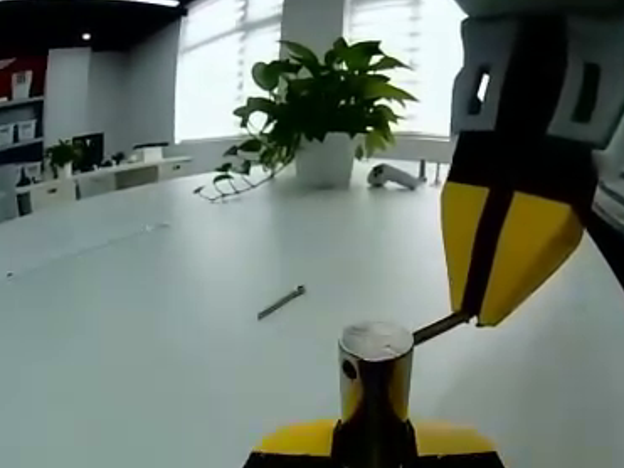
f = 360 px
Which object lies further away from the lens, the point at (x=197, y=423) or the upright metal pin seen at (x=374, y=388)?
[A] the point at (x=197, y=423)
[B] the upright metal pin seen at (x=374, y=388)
[A] the point at (x=197, y=423)

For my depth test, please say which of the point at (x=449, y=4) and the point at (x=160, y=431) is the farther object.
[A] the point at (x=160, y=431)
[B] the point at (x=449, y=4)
[B] the point at (x=449, y=4)

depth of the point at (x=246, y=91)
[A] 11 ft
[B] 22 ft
[A] 11 ft

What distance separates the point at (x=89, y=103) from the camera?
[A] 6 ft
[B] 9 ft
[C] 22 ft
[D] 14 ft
[D] 14 ft

